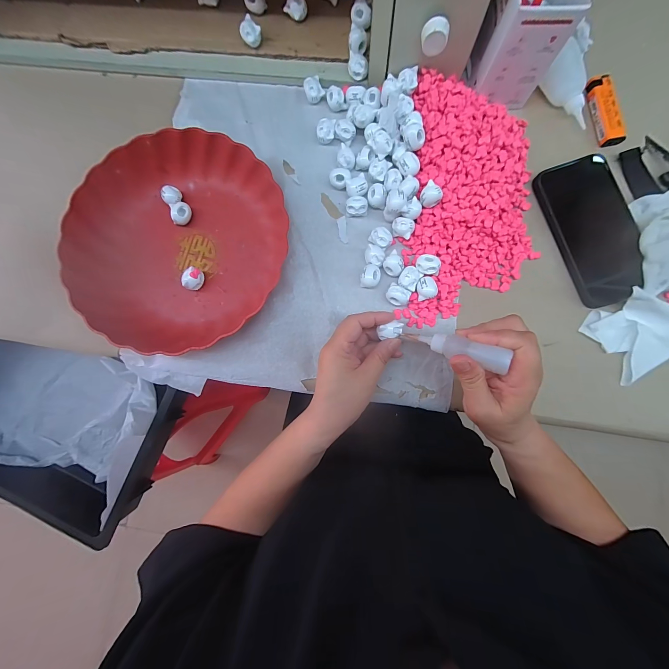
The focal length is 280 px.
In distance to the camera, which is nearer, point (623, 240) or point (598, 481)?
point (623, 240)

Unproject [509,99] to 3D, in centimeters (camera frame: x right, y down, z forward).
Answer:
(20.4, -27.3, 32.8)

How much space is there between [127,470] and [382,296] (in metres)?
0.531

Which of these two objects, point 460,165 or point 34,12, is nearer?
point 460,165

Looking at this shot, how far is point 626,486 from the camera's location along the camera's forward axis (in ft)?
3.370

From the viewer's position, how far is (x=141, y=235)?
0.345 m

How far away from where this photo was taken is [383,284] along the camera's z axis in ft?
1.065

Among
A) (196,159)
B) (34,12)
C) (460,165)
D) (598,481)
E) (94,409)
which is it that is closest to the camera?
(460,165)

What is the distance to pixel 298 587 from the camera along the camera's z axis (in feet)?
0.592

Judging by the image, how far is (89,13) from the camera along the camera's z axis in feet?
1.239

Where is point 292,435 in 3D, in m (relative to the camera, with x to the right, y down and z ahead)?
(-0.040, 0.098, 0.274)

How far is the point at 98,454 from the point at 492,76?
89.5cm

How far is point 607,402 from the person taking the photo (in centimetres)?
29.6

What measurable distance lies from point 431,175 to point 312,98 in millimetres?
181

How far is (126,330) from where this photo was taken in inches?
12.30

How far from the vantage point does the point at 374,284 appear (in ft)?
1.035

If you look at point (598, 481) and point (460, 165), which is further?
point (598, 481)

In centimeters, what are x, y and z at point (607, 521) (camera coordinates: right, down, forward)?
(25.9, 17.7, 26.7)

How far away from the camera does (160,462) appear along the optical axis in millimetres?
924

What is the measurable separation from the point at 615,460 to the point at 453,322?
126.2 cm

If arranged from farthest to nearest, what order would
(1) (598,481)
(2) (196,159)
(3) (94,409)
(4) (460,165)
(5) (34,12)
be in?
1. (1) (598,481)
2. (3) (94,409)
3. (5) (34,12)
4. (2) (196,159)
5. (4) (460,165)

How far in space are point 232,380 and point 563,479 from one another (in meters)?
0.345

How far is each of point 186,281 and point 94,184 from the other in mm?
152
